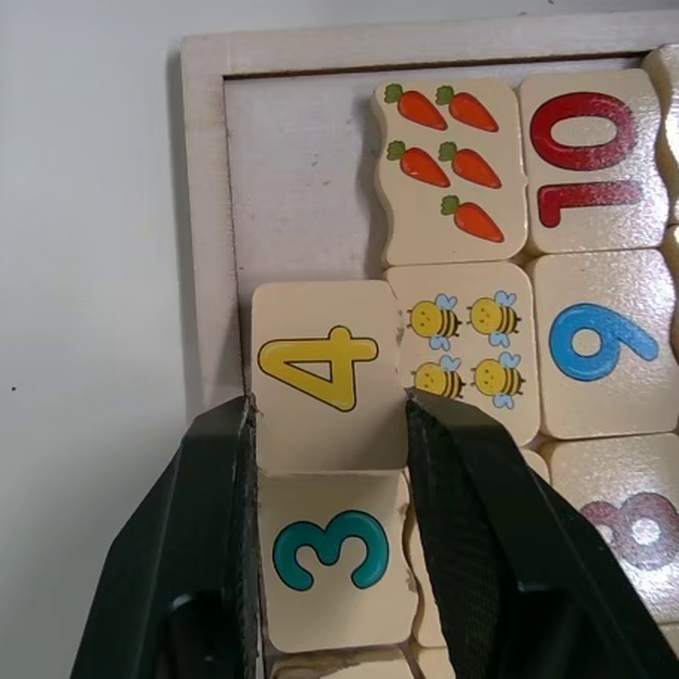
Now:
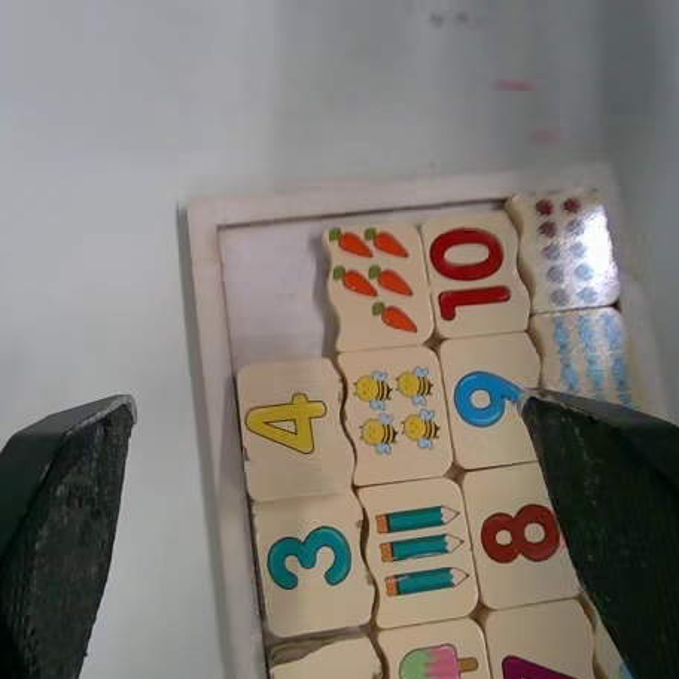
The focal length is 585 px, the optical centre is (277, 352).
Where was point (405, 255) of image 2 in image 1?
[494, 129]
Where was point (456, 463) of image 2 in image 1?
[544, 430]
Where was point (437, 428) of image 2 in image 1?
[521, 380]
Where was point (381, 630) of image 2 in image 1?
[424, 649]
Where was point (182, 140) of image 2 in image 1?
out of view
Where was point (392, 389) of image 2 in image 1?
[461, 322]
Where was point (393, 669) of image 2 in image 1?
out of view
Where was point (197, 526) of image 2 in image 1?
hidden
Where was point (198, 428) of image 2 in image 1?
[186, 363]
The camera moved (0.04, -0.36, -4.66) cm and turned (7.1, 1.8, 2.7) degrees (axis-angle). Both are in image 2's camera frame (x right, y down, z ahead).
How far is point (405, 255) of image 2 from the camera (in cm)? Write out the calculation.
Same point in image 1: (494, 129)
Lens distortion: small
With the camera's turn undone = (494, 129) rotated by (-7.1, -1.8, -2.7) degrees = (457, 202)
Disparity in y = 202 - 255 = -53 px
Pixels from centre = 202 - 352 = -150 px
Depth = (focal length × move down - pixels from centre × move ahead) / disparity = (585 × (-0.36) - (-150) × (-4.66)) / (-53) = (-210.6 - 699) / (-53) = -909.6 / (-53) = 17.2 cm
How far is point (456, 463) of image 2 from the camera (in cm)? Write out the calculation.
Same point in image 1: (544, 430)
Lens distortion: small
With the camera's turn undone = (544, 430) rotated by (-7.1, -1.8, -2.7) degrees = (533, 491)
Disparity in x = 533 - 456 = 77 px
Pixels from centre = 533 - 277 = 256 px
Depth = (focal length × move right - pixels from centre × move ahead) / disparity = (585 × 0.04 - 256 × (-4.66)) / 77 = (23.4 - (-1192.96)) / 77 = 1216.36 / 77 = 15.8 cm
